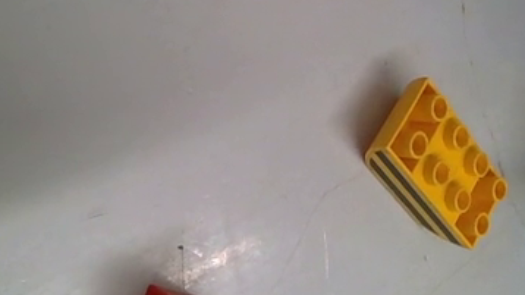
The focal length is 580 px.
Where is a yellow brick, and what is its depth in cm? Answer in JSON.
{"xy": [427, 159], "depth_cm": 20.1}
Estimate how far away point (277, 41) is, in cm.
18.7
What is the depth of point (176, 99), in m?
0.169
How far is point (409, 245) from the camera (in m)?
0.227
